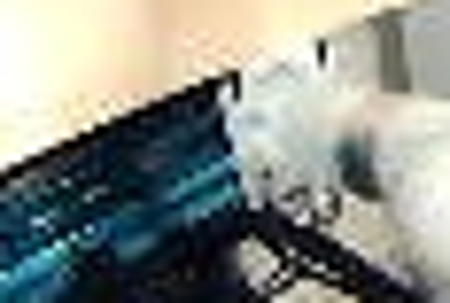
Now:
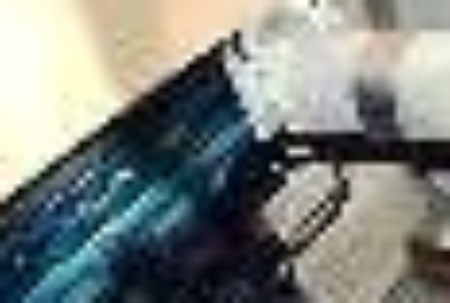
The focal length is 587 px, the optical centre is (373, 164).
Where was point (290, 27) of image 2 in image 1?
[292, 82]
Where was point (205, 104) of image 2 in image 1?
[192, 135]
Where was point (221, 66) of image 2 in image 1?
[214, 100]
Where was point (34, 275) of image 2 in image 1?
out of view
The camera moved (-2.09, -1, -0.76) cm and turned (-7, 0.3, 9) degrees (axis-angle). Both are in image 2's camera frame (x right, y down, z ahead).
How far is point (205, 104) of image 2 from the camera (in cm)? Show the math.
In image 1: (192, 135)
Lens distortion: too large to triangulate
Depth by eye: about 50.2 cm
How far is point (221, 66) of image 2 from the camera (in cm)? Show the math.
In image 1: (214, 100)
Lens distortion: small
Without the rotation = (214, 100) rotated by (7, -0.3, -9) degrees = (194, 53)
Disparity in x = 194 - 221 = -27 px
Pixels from centre = 194 - 373 = -179 px
Depth = (focal length * move right - pixels from centre * move ahead) / disparity = (587 * (-2.09) - (-179) * (-0.76)) / (-27) = (-1226.83 - 136.04) / (-27) = -1362.87 / (-27) = 50.5 cm
